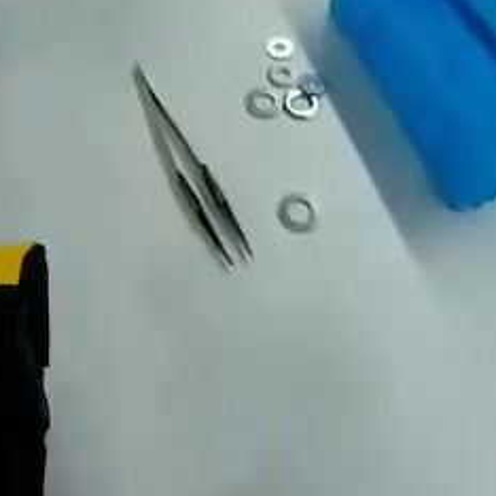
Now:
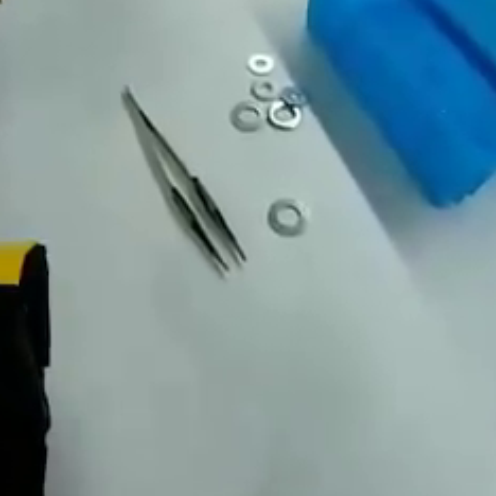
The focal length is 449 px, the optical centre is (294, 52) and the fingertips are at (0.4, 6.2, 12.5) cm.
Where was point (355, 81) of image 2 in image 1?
[377, 73]
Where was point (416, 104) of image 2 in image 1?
[441, 102]
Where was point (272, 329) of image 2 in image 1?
[275, 329]
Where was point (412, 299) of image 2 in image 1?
[421, 302]
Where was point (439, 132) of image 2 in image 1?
[461, 133]
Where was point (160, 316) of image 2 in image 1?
[159, 309]
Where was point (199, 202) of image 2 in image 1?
[207, 191]
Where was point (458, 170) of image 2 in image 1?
[478, 174]
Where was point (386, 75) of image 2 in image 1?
[412, 69]
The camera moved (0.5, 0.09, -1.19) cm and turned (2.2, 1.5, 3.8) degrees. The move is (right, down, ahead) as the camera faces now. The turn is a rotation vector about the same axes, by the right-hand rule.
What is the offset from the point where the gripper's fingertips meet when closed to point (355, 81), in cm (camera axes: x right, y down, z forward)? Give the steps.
Same point in image 1: (377, 73)
Lens distortion: small
Corrected for the turn = (377, 73) rotated by (-2.2, -1.5, -3.8) degrees = (367, 85)
Parallax in x = 367 − 355 = 12 px
Pixels from centre = 367 − 294 = 73 px
Depth = (focal length × move right − pixels from centre × move ahead) ÷ parallax = (449 × 0.5 − 73 × (-1.19)) ÷ 12 = (224.5 − (-86.87)) ÷ 12 = 311.37 ÷ 12 = 25.9 cm
Right of the camera = (x − centre x) × depth ÷ focal length = (355 − 294) × 25.9 ÷ 449 = 3.5 cm
Down from the camera = (y − centre y) × depth ÷ focal length = (81 − 52) × 25.9 ÷ 449 = 1.7 cm
From the fingertips = (right, down, depth) − fingertips = (3.5, 1.7, 25.9) − (0.4, 6.2, 12.5) = (3.1, -4.5, 13.4) cm
Between the fingers? no
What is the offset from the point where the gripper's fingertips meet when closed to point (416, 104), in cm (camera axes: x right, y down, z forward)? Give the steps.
Same point in image 1: (441, 102)
Lens distortion: too large to triangulate
Depth ≈ 20.9 cm
Right of the camera ≈ 5.9 cm
Down from the camera ≈ 2.5 cm
From the fingertips = (right, down, depth) − fingertips = (5.9, 2.5, 20.9) − (0.4, 6.2, 12.5) = (5.5, -3.7, 8.4) cm
Between the fingers? no
